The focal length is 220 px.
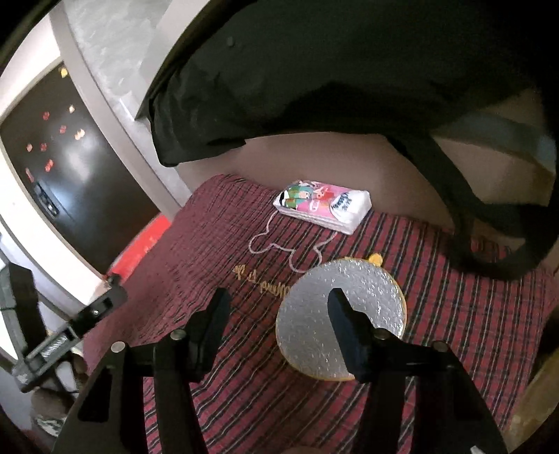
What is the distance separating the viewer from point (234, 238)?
11.95 inches

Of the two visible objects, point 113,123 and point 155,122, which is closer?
point 155,122

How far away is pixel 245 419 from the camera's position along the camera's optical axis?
129 mm

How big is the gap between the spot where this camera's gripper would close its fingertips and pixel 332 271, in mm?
71

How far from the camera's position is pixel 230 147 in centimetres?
32.1

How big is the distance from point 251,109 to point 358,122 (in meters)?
0.120

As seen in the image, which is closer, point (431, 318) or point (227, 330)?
point (431, 318)

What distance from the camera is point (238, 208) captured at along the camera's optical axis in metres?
0.356

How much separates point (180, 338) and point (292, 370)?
0.383 feet

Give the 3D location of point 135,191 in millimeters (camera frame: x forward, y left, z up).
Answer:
(1773, 1422, 446)

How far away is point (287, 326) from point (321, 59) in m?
0.207

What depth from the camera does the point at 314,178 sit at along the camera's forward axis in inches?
10.66

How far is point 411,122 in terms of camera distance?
0.111 m

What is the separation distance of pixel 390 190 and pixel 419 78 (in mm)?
131

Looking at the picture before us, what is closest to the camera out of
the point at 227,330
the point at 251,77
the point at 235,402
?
the point at 235,402

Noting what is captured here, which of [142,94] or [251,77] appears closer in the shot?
[251,77]

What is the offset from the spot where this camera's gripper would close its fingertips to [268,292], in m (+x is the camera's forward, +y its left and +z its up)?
(0.088, 0.011, -0.022)

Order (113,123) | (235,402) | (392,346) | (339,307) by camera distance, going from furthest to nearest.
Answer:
(113,123)
(235,402)
(339,307)
(392,346)

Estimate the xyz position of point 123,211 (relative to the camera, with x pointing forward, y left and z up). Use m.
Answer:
(1.736, 1.542, 0.254)

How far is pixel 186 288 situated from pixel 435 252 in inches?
11.78

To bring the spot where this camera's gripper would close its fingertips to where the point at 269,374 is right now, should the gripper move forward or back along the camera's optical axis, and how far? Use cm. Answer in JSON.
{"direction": "forward", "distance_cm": 2.6}

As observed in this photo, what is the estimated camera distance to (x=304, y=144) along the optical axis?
9.27 inches

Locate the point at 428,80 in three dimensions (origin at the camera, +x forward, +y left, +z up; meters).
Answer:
(0.078, -0.089, 0.092)

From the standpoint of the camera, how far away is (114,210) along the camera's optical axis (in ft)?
5.449

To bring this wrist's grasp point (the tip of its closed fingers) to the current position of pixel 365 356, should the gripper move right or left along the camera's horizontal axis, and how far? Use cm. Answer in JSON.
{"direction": "right", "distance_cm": 3.1}

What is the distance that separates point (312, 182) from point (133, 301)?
0.357 metres

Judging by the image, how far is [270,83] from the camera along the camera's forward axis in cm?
15.6
